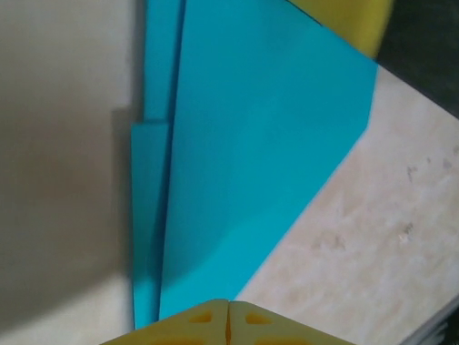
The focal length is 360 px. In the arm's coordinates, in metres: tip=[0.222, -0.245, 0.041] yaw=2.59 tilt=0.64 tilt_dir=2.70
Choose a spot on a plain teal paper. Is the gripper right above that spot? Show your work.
Plain teal paper: at (274, 99)
Going straight down, the gripper lands at: (178, 268)
Gap right in the picture ≈ 0.036 m
Gap up in the picture ≈ 0.050 m
Picture right, in the arm's axes = (cos(yaw), sin(yaw)) = (cos(2.59), sin(2.59)) = (-0.852, 0.524)
Picture up, in the arm's axes = (-sin(yaw), cos(yaw)) = (-0.524, -0.852)
Move = gap right × picture right + gap up × picture up = 0.036 × (-0.852, 0.524) + 0.050 × (-0.524, -0.852) = (-0.057, -0.024) m
New position = tip + move = (0.222, -0.245) + (-0.057, -0.024) = (0.165, -0.269) m
Distance to move = √((-0.057)² + (-0.024)²) = 0.062 m
Lined up (within 0.02 m)? 0.062 ≥ 0.02, so no
